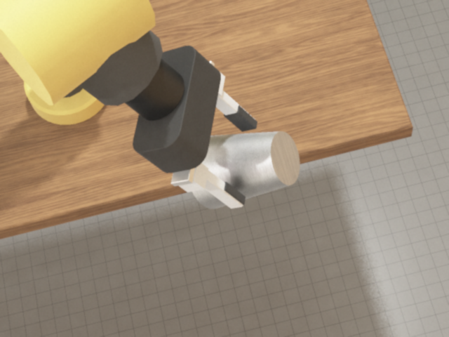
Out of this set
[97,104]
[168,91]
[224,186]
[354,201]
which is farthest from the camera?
[354,201]

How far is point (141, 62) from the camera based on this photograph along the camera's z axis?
0.700 m

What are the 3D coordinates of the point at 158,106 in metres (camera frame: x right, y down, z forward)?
(-0.051, -0.048, 0.740)

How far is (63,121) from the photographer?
50.83 inches

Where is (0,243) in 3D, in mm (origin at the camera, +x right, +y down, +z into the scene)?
(-513, 172, 2179)

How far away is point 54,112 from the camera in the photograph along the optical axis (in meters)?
1.275

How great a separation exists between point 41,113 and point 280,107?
1.066 ft

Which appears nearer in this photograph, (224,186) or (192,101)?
(192,101)

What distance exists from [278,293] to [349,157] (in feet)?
1.187

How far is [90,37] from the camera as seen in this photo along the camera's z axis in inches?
25.73

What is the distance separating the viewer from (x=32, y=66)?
25.19 inches

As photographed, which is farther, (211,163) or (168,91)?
(211,163)

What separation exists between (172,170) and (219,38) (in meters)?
0.599

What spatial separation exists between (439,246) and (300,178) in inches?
13.54

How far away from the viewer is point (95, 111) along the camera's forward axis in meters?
1.296

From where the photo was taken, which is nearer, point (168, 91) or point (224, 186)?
point (168, 91)

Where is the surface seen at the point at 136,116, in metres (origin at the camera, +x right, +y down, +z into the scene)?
(-0.120, -0.070, 1.298)

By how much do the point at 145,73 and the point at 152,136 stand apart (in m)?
0.065

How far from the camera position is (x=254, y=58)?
1320 mm

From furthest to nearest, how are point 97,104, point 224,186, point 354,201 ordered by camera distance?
point 354,201 → point 97,104 → point 224,186

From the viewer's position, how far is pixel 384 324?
79.25 inches

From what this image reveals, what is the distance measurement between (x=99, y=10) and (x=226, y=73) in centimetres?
66.8

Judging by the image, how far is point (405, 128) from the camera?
49.31 inches
